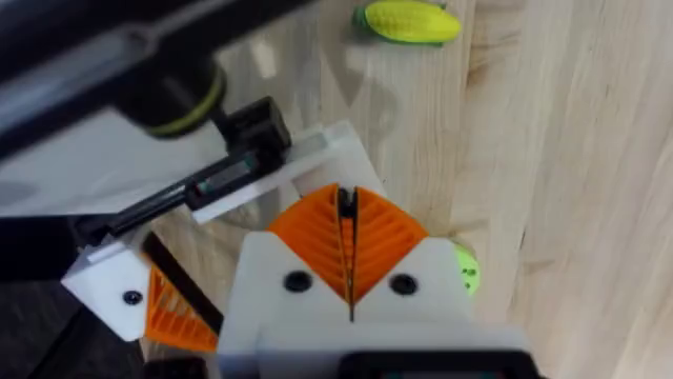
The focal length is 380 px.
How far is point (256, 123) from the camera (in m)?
0.18
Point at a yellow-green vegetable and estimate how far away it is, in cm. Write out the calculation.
Position in the image: (408, 21)
Endpoints: (351, 20), (459, 24)
Apparent size = sqrt((459 - 351)^2 + (24 - 20)^2) = 108 px
Physical size: about 8.9 cm
Distance from the camera = focal length * physical size / apparent size = 380 * 8.9 / 108 = 31.3 cm
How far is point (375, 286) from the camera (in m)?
0.14
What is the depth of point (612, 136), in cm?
39.5
